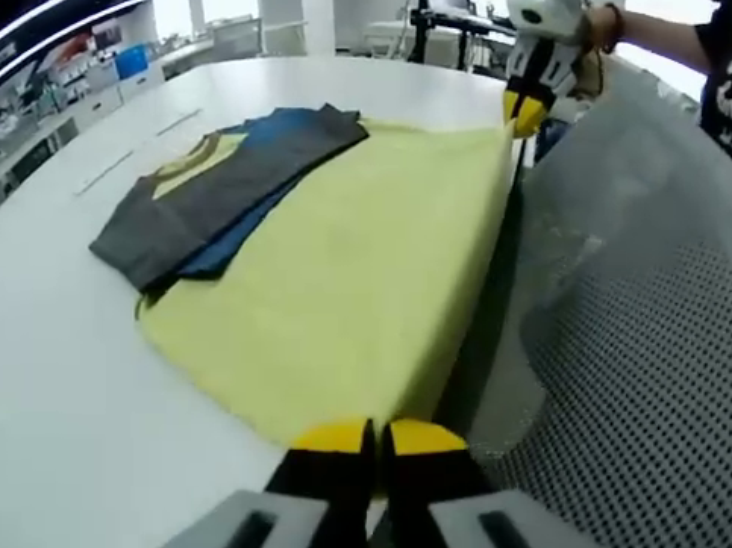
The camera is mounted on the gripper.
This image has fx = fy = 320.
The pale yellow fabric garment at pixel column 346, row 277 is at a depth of 20.3 centimeters.
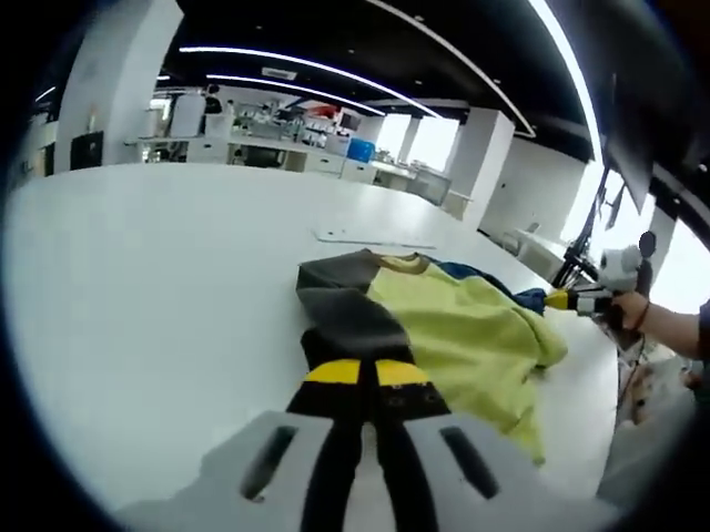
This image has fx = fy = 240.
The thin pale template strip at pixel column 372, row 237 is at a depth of 47.8 centimeters.
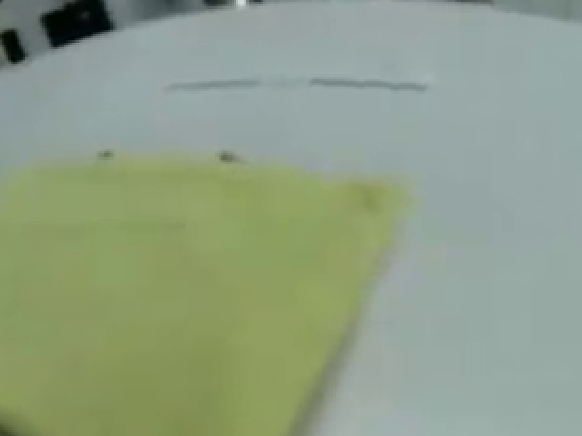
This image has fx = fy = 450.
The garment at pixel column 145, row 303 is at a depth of 20.6 centimeters.
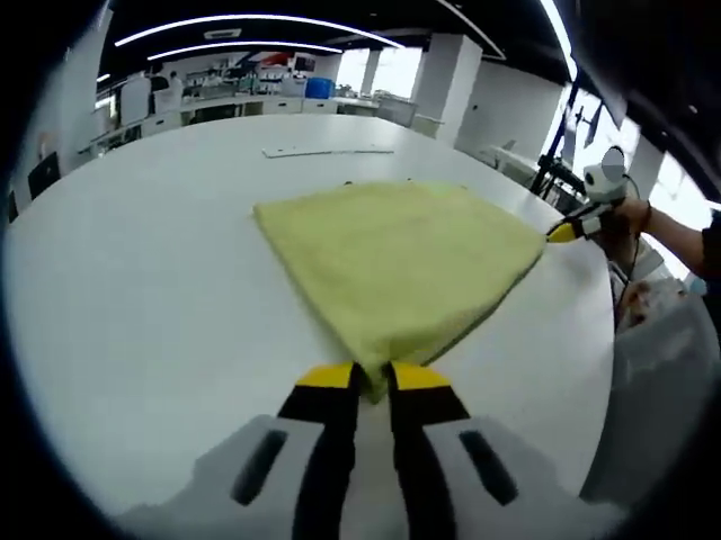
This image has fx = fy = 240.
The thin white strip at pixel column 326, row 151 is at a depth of 42.2 centimeters.
